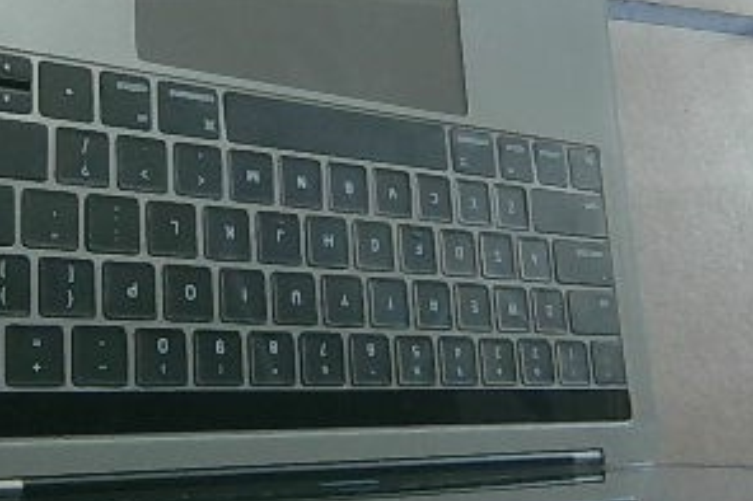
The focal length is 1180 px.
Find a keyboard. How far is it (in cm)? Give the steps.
Location: (138, 253)
Opposite edges: (254, 93), (260, 426)
Size in the image = √((260 - 254)² + (426 - 93)²) = 333 px
Physical size ≈ 10.4 cm
Depth = focal length × physical size / size in the image = 1180 × 10.4 / 333 = 36.9 cm
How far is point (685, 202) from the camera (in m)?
0.511
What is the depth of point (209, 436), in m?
0.342
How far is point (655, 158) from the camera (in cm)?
50.5
